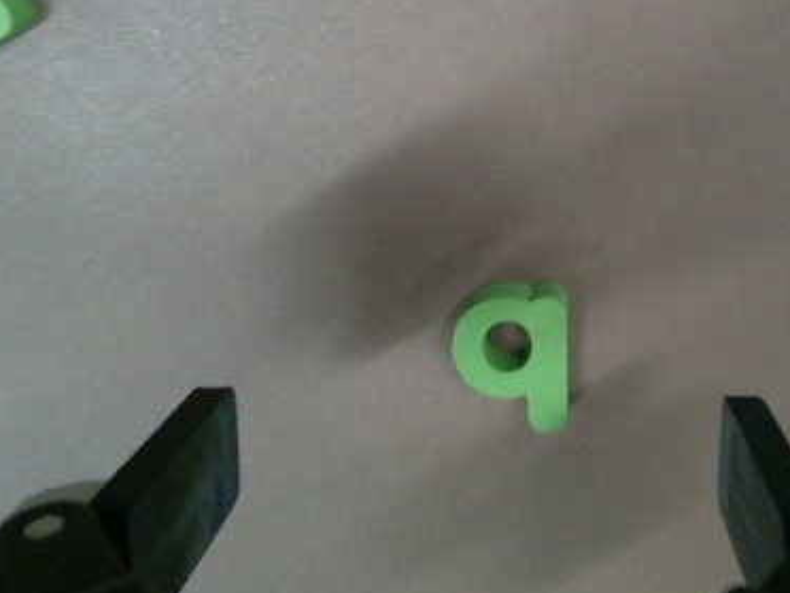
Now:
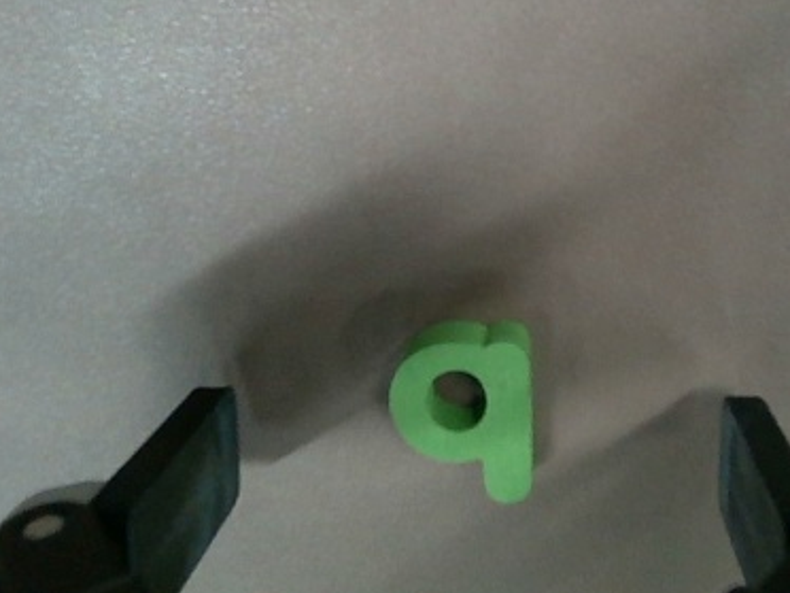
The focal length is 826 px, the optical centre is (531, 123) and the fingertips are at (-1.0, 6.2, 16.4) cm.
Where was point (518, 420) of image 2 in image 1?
[557, 365]
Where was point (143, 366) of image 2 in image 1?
[236, 307]
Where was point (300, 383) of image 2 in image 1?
[374, 325]
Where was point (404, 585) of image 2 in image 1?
[458, 502]
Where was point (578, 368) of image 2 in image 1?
[610, 316]
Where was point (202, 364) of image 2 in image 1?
[287, 304]
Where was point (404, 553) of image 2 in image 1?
[459, 475]
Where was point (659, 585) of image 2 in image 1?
[673, 512]
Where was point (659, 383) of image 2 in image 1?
[678, 332]
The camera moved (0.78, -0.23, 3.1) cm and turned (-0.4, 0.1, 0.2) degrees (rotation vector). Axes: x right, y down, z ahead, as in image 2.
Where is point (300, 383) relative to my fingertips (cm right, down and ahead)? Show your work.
In image 1: (374, 325)
Lens distortion: small
Without the rotation = (374, 325) rotated by (0.4, -0.1, -0.2) degrees = (373, 320)
Parallax in x = 373 − 300 = 73 px
Pixels from centre = 373 − 531 = -158 px
Depth = (focal length × move right − pixels from centre × move ahead) / parallax = (826 × 0.78 − (-158) × 3.1) / 73 = (644.28 − (-489.8)) / 73 = 1134.08 / 73 = 15.5 cm
Right of the camera = (x − centre x) × depth / focal length = (300 − 531) × 15.5 / 826 = -4.3 cm
Down from the camera = (y − centre y) × depth / focal length = (383 − 123) × 15.5 / 826 = 4.9 cm
Offset = (right, down, depth) − fingertips = (-4.3, 4.9, 15.5) − (-1.0, 6.2, 16.4) = (-3.3, -1.3, -0.9) cm
Between the fingers? maybe
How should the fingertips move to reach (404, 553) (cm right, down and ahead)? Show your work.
In image 1: (459, 475)
Lens distortion: small
Without the rotation = (459, 475) rotated by (0.4, -0.1, -0.2) degrees = (459, 469)
Parallax in y = 469 − 553 = -84 px
Pixels from centre = 469 − 123 = 346 px
Depth = (focal length × move down − pixels from centre × move ahead) / parallax = (826 × (-0.23) − 346 × 3.1) / (-84) = (-189.98 − 1072.6) / (-84) = -1262.58 / (-84) = 15.0 cm
Right of the camera = (x − centre x) × depth / focal length = (404 − 531) × 15.0 / 826 = -2.3 cm
Down from the camera = (y − centre y) × depth / focal length = (553 − 123) × 15.0 / 826 = 7.8 cm
Offset = (right, down, depth) − fingertips = (-2.3, 7.8, 15.0) − (-1.0, 6.2, 16.4) = (-1.3, 1.6, -1.4) cm
Between the fingers? maybe
